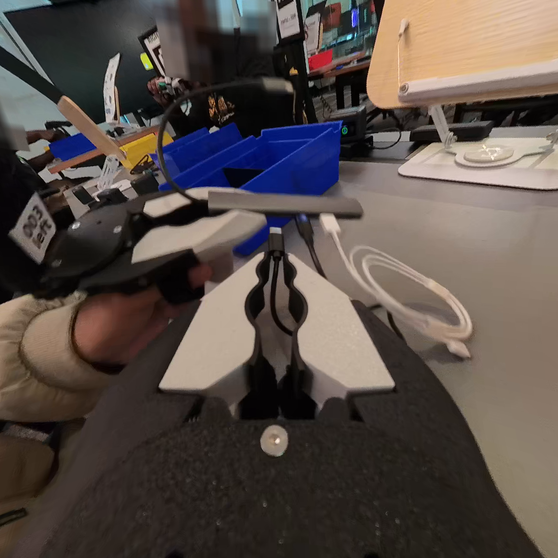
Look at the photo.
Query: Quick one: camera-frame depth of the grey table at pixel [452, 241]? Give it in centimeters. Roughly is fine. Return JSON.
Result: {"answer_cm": 28}
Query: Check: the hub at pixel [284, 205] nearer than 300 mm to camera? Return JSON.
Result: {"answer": true}
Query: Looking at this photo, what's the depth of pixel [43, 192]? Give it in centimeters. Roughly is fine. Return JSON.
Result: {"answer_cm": 114}
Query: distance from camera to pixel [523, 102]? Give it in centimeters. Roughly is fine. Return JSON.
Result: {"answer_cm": 112}
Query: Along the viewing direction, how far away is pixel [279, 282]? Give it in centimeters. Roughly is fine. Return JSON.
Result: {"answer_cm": 31}
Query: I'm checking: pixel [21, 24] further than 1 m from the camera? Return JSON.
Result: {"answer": true}
